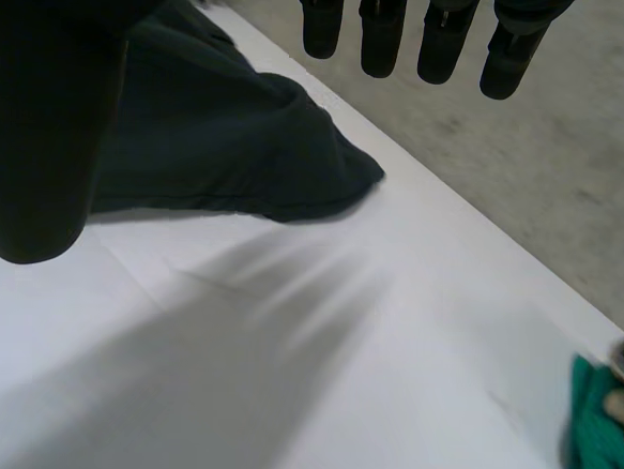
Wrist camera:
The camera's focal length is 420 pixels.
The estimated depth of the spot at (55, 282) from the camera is 19 cm.
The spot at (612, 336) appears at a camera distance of 51 cm.
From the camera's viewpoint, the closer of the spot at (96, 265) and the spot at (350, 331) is the spot at (96, 265).
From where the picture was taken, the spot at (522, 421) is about 29 cm away.
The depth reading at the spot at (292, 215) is 31 cm.
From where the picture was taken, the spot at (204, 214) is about 27 cm away.
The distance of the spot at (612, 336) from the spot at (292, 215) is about 44 cm.
